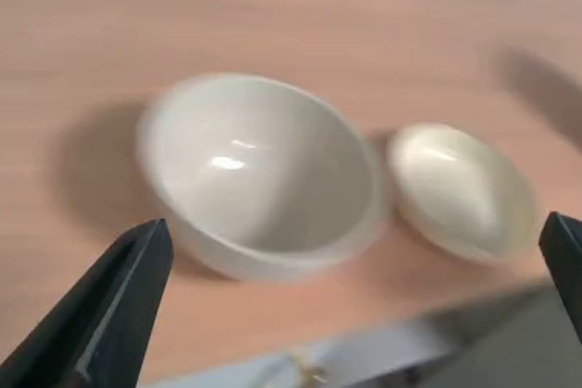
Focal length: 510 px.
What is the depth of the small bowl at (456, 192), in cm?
44.7
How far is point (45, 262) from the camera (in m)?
0.303
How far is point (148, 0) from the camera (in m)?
0.444
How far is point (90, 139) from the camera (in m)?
0.358
